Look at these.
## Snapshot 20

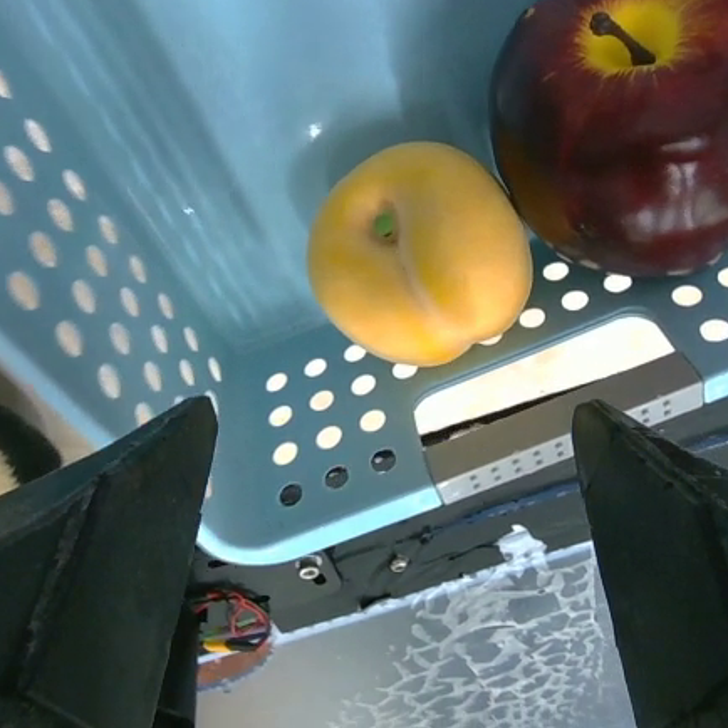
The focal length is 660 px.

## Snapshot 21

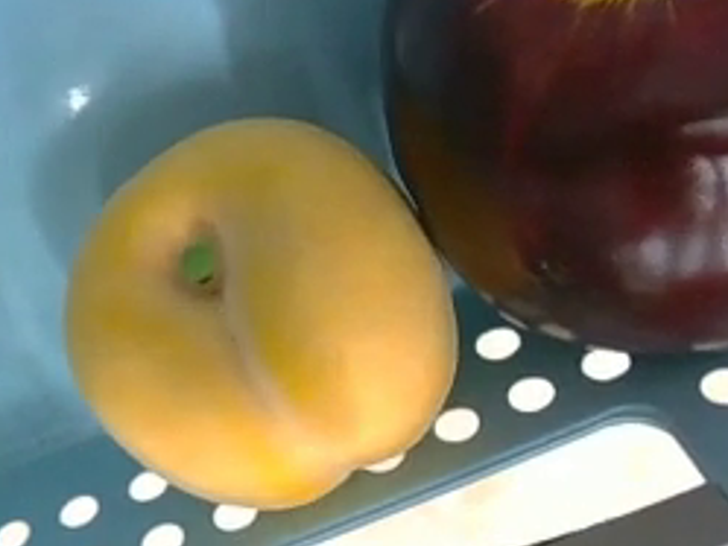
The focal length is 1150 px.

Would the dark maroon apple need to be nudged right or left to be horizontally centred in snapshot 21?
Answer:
left
